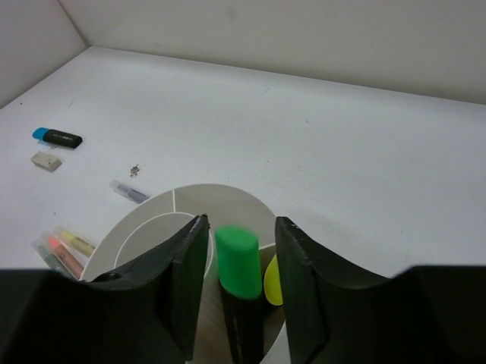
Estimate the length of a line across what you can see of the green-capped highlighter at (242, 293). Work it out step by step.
Actual span ≈ 2.1 cm
Endpoints: (222, 296), (261, 292)
Apparent span = √((261 - 222)² + (296 - 292)²) = 39 px
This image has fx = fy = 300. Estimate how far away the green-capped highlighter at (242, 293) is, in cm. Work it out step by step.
Depth = focal length · actual span / apparent span = 300 · 2.1 / 39 = 16.2 cm
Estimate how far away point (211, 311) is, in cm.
16.1
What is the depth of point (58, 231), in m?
0.36
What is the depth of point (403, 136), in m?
0.34
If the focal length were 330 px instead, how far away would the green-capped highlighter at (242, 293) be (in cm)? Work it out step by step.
Depth = focal length · actual span / apparent span = 330 · 2.1 / 39 = 17.8 cm
